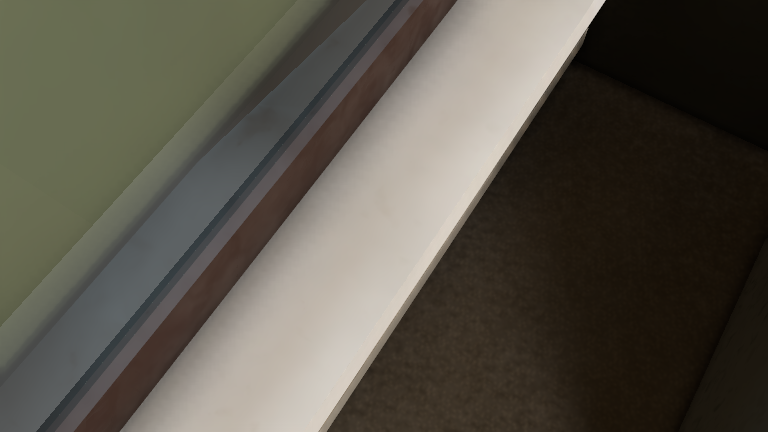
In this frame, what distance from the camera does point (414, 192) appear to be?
23.04 inches

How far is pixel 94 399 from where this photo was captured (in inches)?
17.90

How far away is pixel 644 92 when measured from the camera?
5.419 feet

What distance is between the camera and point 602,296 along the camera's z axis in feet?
4.71

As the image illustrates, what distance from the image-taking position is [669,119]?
1.62 meters

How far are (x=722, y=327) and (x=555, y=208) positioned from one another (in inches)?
15.83

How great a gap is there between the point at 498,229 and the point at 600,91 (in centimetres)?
44.2

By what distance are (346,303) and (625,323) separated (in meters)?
1.01

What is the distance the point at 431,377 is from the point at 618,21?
0.86 metres

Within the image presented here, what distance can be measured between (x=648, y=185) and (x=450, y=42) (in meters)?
1.03

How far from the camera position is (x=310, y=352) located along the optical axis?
1.729 feet

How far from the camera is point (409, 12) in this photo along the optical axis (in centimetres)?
59.3

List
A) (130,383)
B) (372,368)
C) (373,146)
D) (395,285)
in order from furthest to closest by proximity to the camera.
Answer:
1. (372,368)
2. (373,146)
3. (395,285)
4. (130,383)

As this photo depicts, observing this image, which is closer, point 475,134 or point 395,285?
point 395,285

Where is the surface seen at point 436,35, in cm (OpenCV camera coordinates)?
(4.9, -16.8, 65.8)

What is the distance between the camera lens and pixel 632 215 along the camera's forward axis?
151.4cm

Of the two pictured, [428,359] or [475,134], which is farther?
[428,359]

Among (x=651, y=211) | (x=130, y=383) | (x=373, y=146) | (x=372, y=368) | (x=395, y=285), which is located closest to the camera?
(x=130, y=383)

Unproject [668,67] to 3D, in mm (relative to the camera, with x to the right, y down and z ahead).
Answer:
(623, -325, 1551)

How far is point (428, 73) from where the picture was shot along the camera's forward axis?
63.9cm

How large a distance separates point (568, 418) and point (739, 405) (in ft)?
1.10

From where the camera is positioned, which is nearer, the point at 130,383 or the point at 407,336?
the point at 130,383

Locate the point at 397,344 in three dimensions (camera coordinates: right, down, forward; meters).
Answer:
(0.027, 0.254, 1.398)
